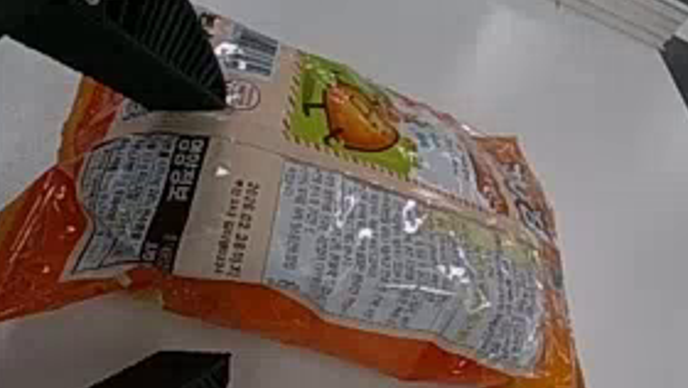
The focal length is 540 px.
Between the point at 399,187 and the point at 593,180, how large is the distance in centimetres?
23.0

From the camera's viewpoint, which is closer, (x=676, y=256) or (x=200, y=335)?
(x=200, y=335)

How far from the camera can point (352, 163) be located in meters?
0.20

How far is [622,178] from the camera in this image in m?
0.38

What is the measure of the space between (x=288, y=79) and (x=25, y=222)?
0.10 metres

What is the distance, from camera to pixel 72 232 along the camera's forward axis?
17.9cm

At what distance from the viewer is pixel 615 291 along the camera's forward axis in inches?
11.97

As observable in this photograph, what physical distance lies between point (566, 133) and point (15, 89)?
0.34m

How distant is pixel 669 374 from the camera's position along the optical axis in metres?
0.28

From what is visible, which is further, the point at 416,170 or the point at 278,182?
the point at 416,170

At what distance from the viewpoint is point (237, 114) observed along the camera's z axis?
0.633 feet

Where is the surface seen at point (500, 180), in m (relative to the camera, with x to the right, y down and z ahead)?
(0.073, -0.006, 0.243)

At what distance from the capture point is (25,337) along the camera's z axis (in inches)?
7.57

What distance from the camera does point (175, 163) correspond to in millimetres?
179

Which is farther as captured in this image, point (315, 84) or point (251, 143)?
point (315, 84)

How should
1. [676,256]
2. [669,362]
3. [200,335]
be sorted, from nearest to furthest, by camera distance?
[200,335] < [669,362] < [676,256]

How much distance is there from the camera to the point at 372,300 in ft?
0.58

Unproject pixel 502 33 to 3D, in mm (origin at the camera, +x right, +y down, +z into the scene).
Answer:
(137, -139, 454)

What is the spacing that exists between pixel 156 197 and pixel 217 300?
0.126 feet

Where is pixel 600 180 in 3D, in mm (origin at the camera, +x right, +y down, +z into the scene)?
(188, -10, 371)

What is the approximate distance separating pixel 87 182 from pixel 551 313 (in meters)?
0.18

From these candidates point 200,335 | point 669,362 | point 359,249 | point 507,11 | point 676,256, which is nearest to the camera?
point 359,249

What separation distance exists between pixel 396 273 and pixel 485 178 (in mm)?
78
